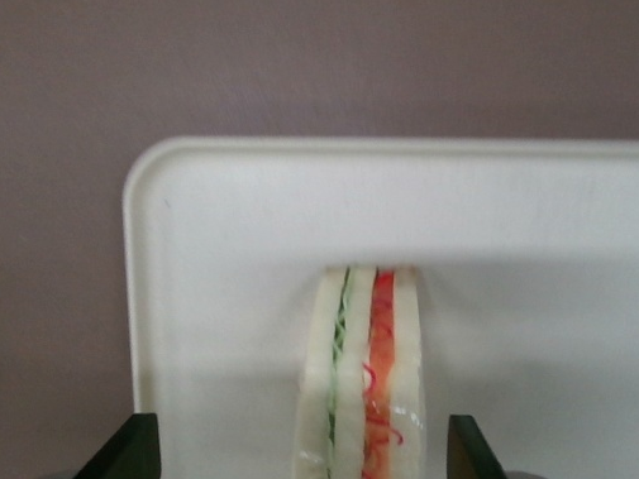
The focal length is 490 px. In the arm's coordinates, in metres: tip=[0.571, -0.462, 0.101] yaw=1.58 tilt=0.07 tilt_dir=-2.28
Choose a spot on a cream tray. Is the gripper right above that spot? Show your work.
Cream tray: at (220, 271)
Spot straight below the gripper: (314, 397)
Offset right in the image ≈ -0.056 m
Offset up in the image ≈ 0.039 m
Image right, in the arm's axes = (cos(yaw), sin(yaw)) = (cos(1.58), sin(1.58)) = (-0.009, 1.000)
Image up, in the arm's axes = (-sin(yaw), cos(yaw)) = (-1.000, -0.009)
Move = offset right · image right + offset up · image up = -0.056 · (-0.009, 1.000) + 0.039 · (-1.000, -0.009) = (-0.038, -0.056) m
Target = tip + move = (0.571, -0.462) + (-0.038, -0.056) = (0.533, -0.518) m
Length of the move = √((-0.038)² + (-0.056)²) = 0.068 m
Lined up (within 0.02 m)? 0.068 ≥ 0.02, so no
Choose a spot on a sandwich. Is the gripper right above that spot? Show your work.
Sandwich: at (359, 410)
Spot straight below the gripper: (314, 397)
Offset right in the image ≈ 0.018 m
Offset up in the image ≈ -0.004 m
Image right, in the arm's axes = (cos(yaw), sin(yaw)) = (cos(1.58), sin(1.58)) = (-0.009, 1.000)
Image up, in the arm's axes = (-sin(yaw), cos(yaw)) = (-1.000, -0.009)
Move = offset right · image right + offset up · image up = 0.018 · (-0.009, 1.000) + (-0.004) · (-1.000, -0.009) = (0.004, 0.018) m
Target = tip + move = (0.571, -0.462) + (0.004, 0.018) = (0.575, -0.444) m
Length of the move = √(0.004² + 0.018²) = 0.018 m
Lined up (within 0.02 m)? 0.018 < 0.02, so yes
